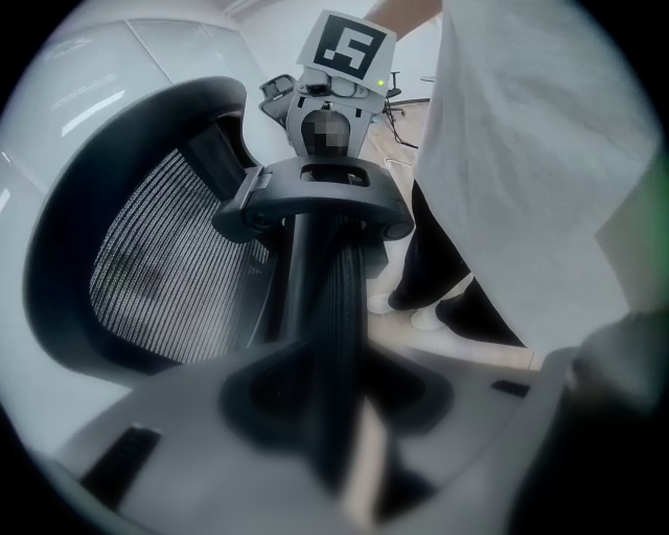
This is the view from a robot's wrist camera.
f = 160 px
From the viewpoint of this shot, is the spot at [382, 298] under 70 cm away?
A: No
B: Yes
A

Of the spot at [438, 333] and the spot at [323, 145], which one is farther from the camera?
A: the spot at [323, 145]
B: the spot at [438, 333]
B

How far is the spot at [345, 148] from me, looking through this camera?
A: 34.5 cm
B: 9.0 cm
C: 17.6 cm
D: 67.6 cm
C

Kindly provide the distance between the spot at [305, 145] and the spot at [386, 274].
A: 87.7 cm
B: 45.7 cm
A

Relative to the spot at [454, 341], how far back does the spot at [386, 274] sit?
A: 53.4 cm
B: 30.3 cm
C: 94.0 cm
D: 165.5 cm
B

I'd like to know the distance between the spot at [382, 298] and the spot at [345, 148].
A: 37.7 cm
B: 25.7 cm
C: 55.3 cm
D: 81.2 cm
D

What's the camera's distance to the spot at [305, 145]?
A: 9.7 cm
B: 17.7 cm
B

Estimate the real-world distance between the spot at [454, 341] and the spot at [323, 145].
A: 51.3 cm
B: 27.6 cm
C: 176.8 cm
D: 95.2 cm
D

